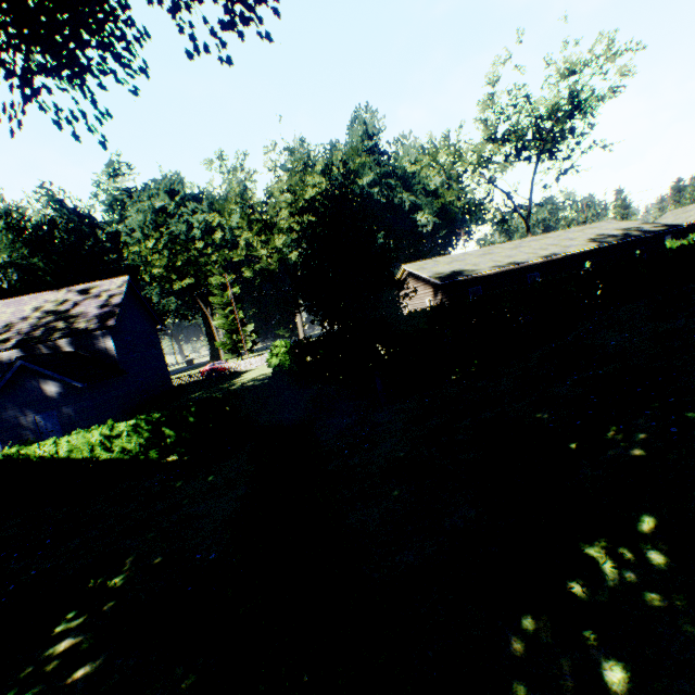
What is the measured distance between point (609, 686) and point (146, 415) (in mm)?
14912

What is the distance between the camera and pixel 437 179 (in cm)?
6712

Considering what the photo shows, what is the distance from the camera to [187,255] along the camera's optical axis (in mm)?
60250

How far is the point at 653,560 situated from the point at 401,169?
7845 cm

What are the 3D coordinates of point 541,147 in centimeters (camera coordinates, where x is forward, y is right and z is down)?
(3841, 2142, -2214)

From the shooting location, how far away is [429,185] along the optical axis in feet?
226

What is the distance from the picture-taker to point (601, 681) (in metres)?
3.17

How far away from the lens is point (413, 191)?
2717 inches

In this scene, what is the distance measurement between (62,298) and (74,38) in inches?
1076

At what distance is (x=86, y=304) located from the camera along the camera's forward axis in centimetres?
2753

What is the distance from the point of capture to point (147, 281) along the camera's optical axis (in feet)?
222

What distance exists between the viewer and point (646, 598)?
3.73 meters

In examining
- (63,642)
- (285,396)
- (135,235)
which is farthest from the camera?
(135,235)

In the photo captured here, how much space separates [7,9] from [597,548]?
14.0 m

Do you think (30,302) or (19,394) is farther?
(30,302)

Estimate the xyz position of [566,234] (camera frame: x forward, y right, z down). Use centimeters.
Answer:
(3116, 1962, -1017)

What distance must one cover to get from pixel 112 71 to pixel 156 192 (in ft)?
210

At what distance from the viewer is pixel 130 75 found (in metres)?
8.09

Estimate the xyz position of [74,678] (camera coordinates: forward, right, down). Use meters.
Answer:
(4.59, -3.61, 4.37)

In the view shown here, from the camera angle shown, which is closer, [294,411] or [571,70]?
[294,411]

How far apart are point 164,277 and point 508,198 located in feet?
178

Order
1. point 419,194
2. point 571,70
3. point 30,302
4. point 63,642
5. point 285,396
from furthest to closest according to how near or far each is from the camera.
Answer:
point 419,194 > point 571,70 > point 30,302 > point 285,396 > point 63,642

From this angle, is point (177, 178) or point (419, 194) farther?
point (419, 194)
